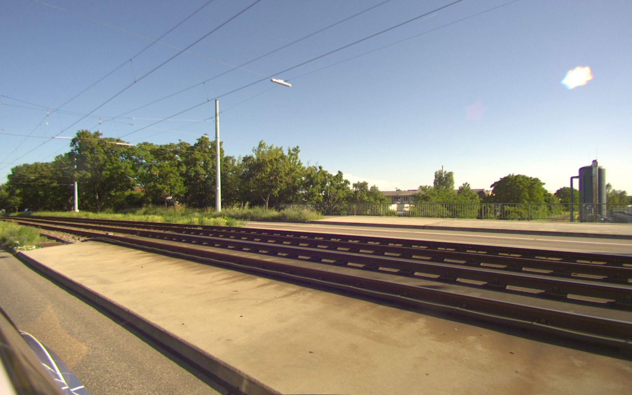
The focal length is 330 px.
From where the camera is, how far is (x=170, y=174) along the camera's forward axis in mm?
37915

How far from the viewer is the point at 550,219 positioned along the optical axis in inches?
722

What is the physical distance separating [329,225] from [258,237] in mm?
10628

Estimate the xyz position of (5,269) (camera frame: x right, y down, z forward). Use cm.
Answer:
(-750, 175, 805)

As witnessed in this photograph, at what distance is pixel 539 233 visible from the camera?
13651mm

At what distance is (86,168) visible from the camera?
50925mm

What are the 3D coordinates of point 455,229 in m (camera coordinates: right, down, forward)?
(6.98, 1.56, 15.87)

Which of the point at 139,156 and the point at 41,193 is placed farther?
the point at 41,193

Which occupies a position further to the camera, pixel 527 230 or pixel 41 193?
pixel 41 193

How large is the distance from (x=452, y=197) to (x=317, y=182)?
152ft

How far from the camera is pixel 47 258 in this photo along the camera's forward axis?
8709 millimetres

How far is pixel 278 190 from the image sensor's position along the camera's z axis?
85.5 feet

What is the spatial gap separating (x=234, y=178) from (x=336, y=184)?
11812 millimetres

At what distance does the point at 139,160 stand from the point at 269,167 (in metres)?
35.1

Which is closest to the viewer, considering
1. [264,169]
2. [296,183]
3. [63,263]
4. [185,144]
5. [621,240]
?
[63,263]

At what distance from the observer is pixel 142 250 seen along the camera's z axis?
8.99m

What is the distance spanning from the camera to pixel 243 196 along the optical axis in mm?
40460

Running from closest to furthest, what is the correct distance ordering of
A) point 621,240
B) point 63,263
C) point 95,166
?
point 63,263 < point 621,240 < point 95,166

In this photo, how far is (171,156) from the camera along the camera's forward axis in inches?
1808

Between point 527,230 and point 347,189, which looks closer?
point 527,230

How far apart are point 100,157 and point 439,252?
189 ft

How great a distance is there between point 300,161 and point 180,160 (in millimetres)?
17384

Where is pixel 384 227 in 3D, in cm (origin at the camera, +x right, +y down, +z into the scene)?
(413, 170, 1835)
